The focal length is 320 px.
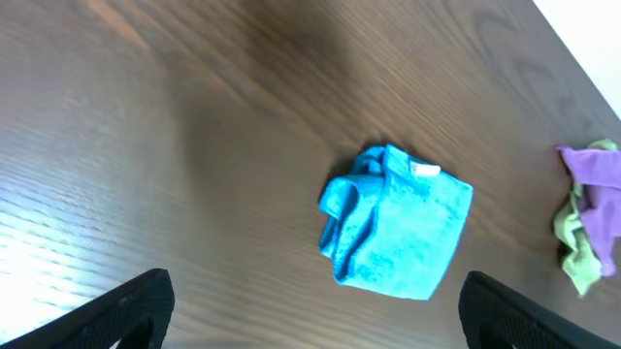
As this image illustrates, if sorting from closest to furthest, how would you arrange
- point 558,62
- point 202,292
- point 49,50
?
point 49,50 < point 202,292 < point 558,62

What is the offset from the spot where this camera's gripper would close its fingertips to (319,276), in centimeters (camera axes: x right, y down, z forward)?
(0.7, 6.2, 20.0)

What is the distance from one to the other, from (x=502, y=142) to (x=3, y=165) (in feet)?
1.668

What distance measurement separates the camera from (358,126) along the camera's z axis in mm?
310

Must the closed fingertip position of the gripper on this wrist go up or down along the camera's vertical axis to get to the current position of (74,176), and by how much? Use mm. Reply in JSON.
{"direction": "up", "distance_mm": 32}

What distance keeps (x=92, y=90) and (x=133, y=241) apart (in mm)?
105

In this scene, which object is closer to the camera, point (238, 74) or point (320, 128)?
point (238, 74)

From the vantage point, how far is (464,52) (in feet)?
1.261

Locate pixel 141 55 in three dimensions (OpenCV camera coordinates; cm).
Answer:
(-11.9, -8.3, 21.7)

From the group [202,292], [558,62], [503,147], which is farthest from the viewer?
[558,62]

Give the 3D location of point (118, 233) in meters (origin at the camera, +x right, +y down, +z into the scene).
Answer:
(-0.134, 0.040, 0.215)

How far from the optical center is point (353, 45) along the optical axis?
0.304 meters

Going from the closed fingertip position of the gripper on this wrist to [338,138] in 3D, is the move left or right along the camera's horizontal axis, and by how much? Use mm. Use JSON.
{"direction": "right", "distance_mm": 25}

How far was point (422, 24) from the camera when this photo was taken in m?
0.348

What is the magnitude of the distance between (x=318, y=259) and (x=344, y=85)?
16.6 centimetres

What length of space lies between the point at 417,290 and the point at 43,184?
0.315 metres

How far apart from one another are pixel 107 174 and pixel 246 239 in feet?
0.366

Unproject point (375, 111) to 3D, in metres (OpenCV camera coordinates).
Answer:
(0.063, -0.065, 0.320)

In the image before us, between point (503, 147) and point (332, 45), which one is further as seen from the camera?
point (503, 147)

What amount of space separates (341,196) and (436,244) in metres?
0.116

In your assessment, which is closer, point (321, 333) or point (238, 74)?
point (238, 74)

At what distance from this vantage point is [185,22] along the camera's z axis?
0.755ft

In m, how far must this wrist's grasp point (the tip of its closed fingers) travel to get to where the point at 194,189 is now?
0.170

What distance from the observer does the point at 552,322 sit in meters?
0.064

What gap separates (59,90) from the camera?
196 millimetres

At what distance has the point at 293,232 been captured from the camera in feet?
0.919

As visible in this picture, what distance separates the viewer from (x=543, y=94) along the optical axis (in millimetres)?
481
